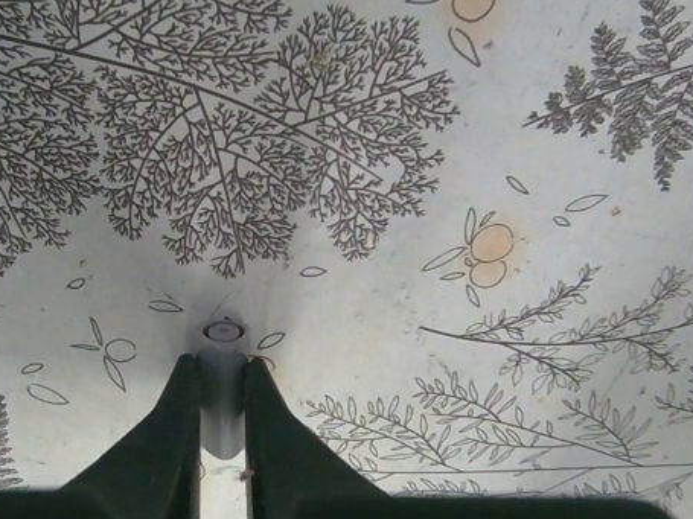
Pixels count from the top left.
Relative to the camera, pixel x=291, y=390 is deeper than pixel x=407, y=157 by 0.021 meters.
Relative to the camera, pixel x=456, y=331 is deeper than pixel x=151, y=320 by 0.025 meters.
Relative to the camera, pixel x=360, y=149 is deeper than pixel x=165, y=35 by 0.021 meters.
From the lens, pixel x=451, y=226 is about 0.148 meters away.
